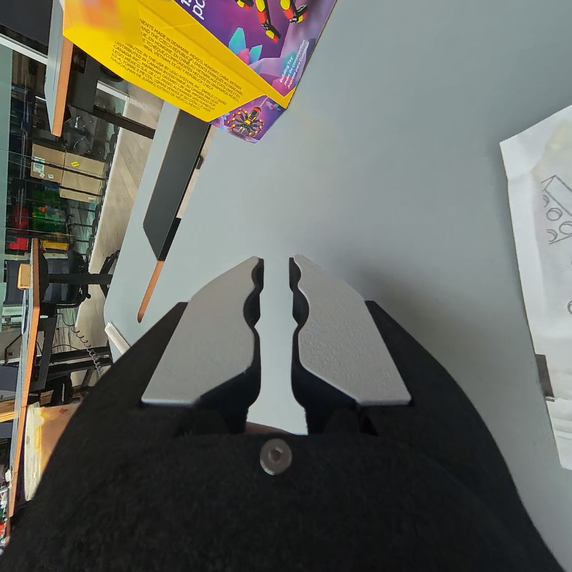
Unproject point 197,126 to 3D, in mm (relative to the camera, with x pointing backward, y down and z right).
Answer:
(-307, -196, -110)

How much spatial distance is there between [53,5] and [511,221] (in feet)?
7.47

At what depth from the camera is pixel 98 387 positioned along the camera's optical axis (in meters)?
0.07

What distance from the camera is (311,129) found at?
0.625 feet

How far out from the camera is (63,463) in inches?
2.03

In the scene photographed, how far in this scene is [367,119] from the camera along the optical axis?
0.16m

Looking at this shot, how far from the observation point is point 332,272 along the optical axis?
0.584 feet

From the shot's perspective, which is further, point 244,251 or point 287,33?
point 244,251

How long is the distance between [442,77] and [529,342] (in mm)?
135

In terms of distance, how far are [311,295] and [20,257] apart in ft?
16.04

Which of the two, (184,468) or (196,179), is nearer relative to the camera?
(184,468)

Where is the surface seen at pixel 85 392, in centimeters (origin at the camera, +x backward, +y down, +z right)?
(-310.1, 125.3, -241.1)

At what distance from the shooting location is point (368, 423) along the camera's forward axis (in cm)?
6.2

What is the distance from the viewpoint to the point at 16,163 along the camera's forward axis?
2.74m

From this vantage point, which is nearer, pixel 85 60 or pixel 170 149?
pixel 170 149

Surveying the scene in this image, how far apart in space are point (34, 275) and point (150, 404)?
2396 millimetres

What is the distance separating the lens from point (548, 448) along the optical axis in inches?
4.34

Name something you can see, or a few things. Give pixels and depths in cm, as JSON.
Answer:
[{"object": "grey table", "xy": [405, 133], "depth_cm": 14.6}]
